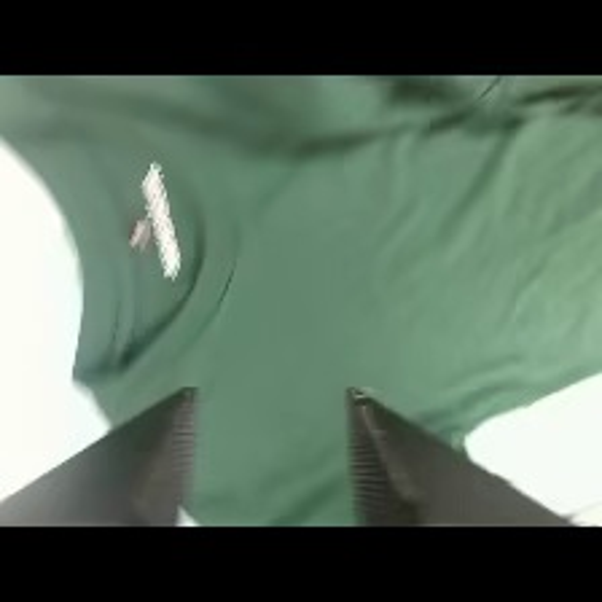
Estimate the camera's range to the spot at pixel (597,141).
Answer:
Roughly 475 mm.
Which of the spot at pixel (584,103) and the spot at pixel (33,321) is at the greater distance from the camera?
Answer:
The spot at pixel (584,103).
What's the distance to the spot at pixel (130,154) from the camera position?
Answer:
Roughly 327 mm.
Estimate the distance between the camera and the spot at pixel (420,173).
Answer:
Roughly 417 mm.
